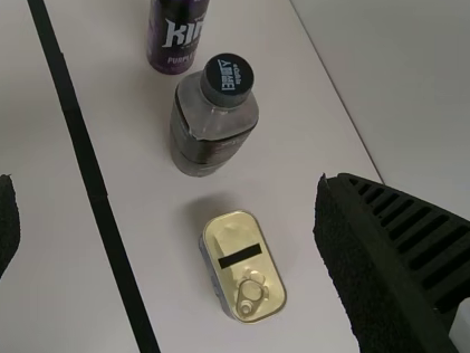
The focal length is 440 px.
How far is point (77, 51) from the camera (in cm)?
50.9
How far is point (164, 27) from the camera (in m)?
0.436
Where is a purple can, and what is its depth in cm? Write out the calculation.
Pixel: (181, 3)
Opposite edges: (150, 3), (206, 7)
Apparent span = sqrt((206 - 150)^2 + (7 - 3)^2) = 56 px
True span: about 5.3 cm
Depth = focal length * true span / apparent span = 440 * 5.3 / 56 = 41.6 cm
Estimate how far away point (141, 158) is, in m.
0.477
